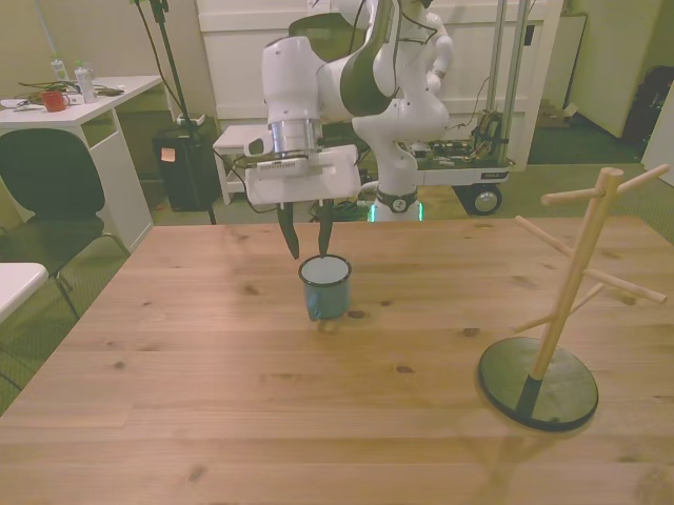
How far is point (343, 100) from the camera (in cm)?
65.5
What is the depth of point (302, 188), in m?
0.674
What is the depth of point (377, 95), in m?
0.636
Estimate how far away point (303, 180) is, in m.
0.670
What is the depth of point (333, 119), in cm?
71.2
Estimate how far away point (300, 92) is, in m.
0.628
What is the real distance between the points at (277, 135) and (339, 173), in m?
0.113
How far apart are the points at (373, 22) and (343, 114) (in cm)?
15.3
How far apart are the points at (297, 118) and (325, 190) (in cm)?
11.9
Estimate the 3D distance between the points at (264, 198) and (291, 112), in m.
0.153
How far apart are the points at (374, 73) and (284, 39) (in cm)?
14.3
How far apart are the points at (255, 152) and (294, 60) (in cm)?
15.3
